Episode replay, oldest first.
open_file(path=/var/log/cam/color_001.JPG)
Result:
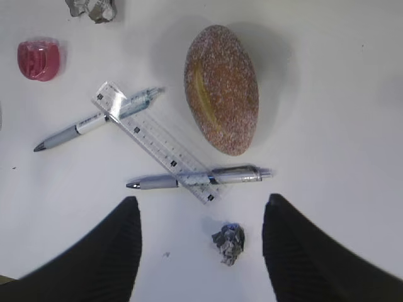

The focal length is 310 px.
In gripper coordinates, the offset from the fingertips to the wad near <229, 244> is 3.0 centimetres right, 13.9 centimetres down and 12.5 centimetres forward.
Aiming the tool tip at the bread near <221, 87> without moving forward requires 2.0 centimetres right and 0.8 centimetres up.
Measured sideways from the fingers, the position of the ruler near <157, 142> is 3.9 centimetres left.
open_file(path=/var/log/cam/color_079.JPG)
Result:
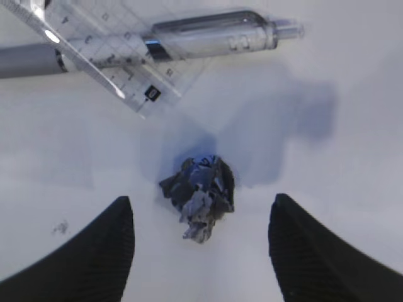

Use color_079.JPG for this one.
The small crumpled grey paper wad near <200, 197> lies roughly 0.3 centimetres from the fingertips.
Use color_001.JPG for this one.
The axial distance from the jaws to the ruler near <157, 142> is 18.2 centimetres.
